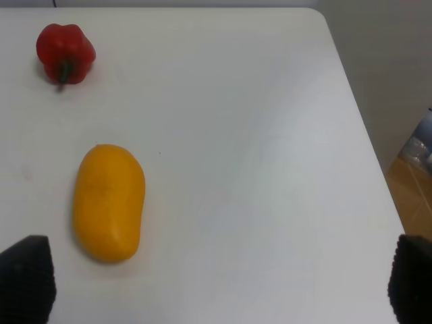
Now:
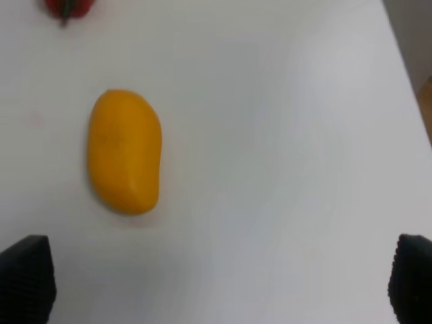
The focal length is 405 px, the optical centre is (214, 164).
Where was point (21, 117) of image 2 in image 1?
[13, 170]
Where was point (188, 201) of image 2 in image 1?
[168, 250]
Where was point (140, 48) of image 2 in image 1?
[130, 111]
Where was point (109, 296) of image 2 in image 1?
out of view
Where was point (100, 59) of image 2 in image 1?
[91, 119]
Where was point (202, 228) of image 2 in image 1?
[180, 276]
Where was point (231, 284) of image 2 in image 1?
out of view
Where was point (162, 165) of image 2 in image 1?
[144, 216]
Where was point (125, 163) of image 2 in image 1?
[110, 210]
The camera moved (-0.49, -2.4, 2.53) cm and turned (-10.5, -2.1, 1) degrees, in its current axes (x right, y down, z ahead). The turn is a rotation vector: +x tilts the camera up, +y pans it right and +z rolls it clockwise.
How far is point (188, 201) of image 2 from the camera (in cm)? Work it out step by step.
In image 1: (168, 250)
Lens distortion: small
Corrected for the turn = (168, 250) rotated by (10.5, 2.1, -1) degrees = (185, 175)
Parallax in y = 175 - 201 = -26 px
Pixels from centre = 175 - 164 = 11 px
Depth = (focal length · move down - pixels from centre · move ahead) / parallax = (405 · (-2.4) - 11 · 2.53) / (-26) = (-972 - 27.83) / (-26) = -999.83 / (-26) = 38.5 cm
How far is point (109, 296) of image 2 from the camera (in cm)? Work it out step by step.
In image 1: out of view, so can't triangulate
Depth ≈ 34.1 cm
